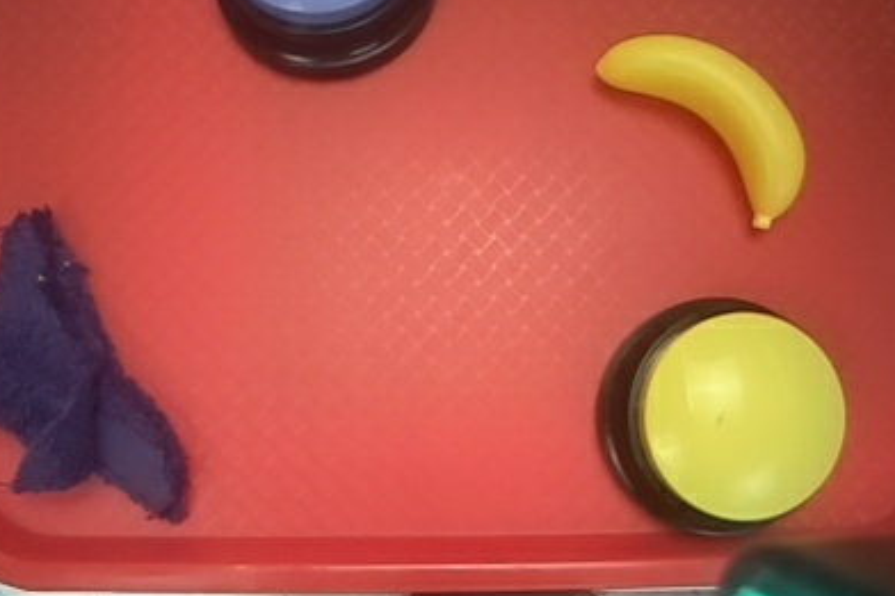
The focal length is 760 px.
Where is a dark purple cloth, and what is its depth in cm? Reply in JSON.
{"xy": [62, 377], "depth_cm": 26.5}
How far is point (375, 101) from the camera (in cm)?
29.0
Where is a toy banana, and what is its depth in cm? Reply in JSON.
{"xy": [718, 108], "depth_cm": 27.3}
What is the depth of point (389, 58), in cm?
28.8
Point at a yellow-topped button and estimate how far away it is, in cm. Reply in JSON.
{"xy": [727, 416], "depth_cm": 24.7}
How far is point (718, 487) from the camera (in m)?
0.248
